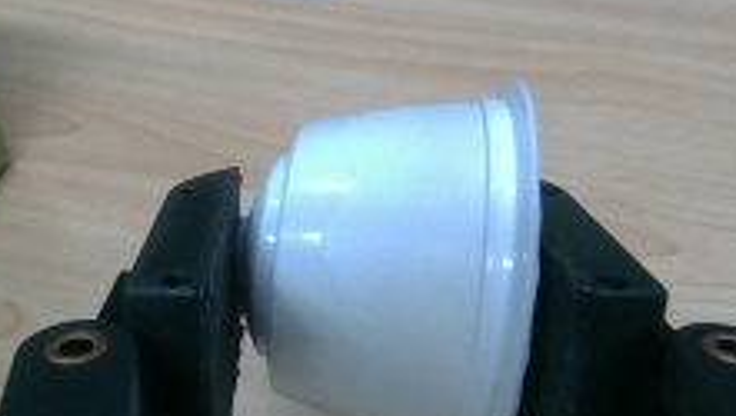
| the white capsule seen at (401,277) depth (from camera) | 0.082 m. |
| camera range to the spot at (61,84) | 0.216 m. |
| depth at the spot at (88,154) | 0.197 m. |
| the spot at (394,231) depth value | 0.083 m. |
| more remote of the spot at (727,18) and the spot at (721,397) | The spot at (727,18). |
